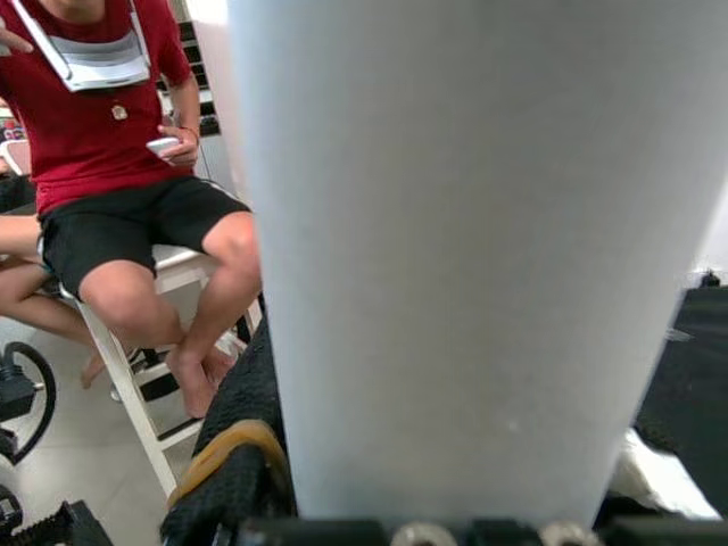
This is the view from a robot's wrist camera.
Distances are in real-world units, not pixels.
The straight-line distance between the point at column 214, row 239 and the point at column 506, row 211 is 96.3 cm.
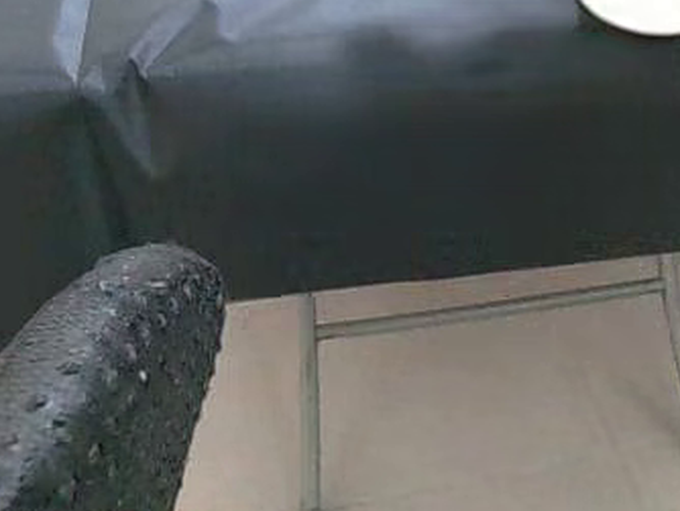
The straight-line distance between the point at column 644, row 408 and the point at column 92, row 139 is 79.2 cm.
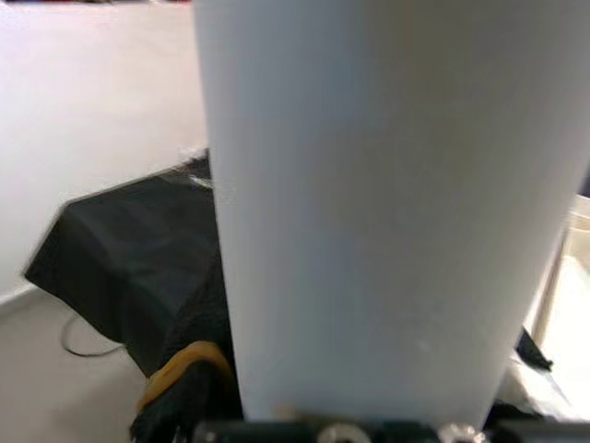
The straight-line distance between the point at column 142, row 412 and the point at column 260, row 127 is 5.8 cm.
